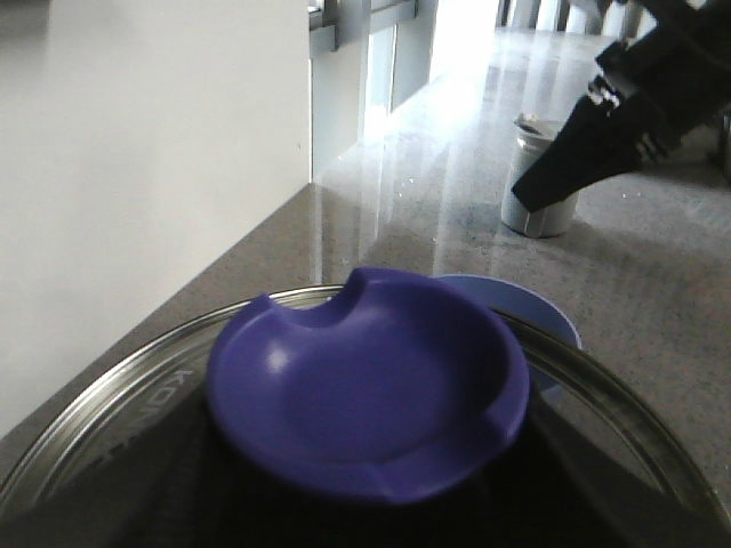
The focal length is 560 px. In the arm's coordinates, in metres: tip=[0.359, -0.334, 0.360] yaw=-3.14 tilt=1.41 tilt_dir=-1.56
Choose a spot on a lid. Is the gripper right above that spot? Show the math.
Lid: at (366, 388)
Spot straight below the gripper: (364, 411)
Gap right in the picture ~ 0.001 m
Gap up in the picture ~ -0.005 m (as if seen from straight overhead; perspective puts the point's pixel above the landing spot)
Picture right, in the arm's axes = (cos(yaw), sin(yaw)) = (cos(-3.14), sin(-3.14)) = (-1.000, -0.002)
Picture up, in the arm's axes = (-sin(yaw), cos(yaw)) = (0.002, -1.000)
Move = gap right * picture right + gap up * picture up = 0.001 * (-1.000, -0.002) + (-0.005) * (0.002, -1.000) = (-0.001, 0.005) m
Target = tip + move = (0.359, -0.334) + (-0.001, 0.005) = (0.358, -0.329) m
Length of the move = sqrt((-0.001)**2 + 0.005**2) = 0.005 m
Lined up (within 0.02 m)? 0.005 < 0.02, so yes
